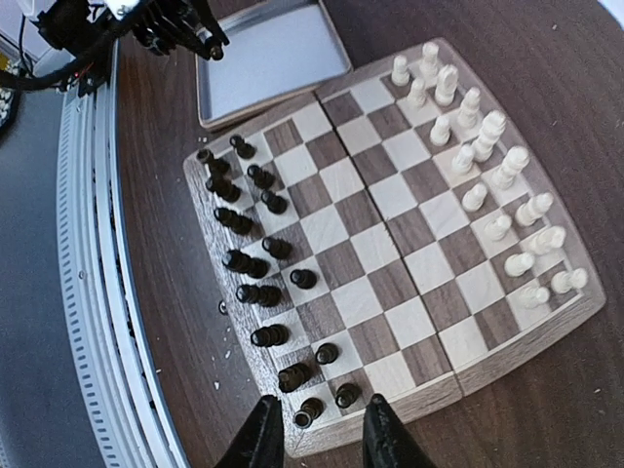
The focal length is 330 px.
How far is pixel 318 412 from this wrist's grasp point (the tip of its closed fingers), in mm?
147

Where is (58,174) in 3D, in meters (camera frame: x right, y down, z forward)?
(-0.383, -0.085, 0.384)

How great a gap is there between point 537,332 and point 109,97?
58.1 centimetres

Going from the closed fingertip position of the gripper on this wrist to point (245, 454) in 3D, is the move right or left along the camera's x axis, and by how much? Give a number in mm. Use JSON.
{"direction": "left", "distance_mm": 17}

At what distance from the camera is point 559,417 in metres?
0.199

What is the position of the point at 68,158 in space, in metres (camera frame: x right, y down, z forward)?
(-0.366, -0.108, 0.385)

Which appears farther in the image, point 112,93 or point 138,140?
point 112,93

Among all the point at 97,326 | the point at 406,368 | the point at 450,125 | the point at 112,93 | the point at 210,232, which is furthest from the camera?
the point at 112,93

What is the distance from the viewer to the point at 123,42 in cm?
43.2

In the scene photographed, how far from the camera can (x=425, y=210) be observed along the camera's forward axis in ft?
0.793

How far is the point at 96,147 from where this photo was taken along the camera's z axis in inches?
14.80

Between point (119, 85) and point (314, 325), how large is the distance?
17.27 inches

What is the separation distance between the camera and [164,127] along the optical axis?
1.156 feet

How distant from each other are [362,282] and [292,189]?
9.3 cm

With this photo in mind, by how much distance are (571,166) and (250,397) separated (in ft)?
1.193

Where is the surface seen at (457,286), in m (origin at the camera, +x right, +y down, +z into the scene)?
(0.102, 0.040, 0.224)

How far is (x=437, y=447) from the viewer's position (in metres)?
0.220

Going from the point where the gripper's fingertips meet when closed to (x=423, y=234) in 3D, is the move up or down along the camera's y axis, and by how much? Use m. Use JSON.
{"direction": "up", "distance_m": 0.052}

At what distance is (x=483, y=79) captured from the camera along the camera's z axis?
0.926 ft

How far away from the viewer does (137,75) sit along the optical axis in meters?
0.394

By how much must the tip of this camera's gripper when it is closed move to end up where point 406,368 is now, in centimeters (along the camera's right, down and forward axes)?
(6.2, 4.3, 12.7)

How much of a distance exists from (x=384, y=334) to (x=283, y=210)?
124mm

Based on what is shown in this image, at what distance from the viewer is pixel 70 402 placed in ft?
0.971

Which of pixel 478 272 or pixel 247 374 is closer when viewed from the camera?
pixel 478 272

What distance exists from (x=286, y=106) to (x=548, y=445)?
1.270 feet

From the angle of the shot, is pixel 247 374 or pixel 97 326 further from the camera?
pixel 97 326

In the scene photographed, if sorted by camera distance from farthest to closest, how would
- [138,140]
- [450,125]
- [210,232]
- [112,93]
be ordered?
[112,93] → [138,140] → [210,232] → [450,125]
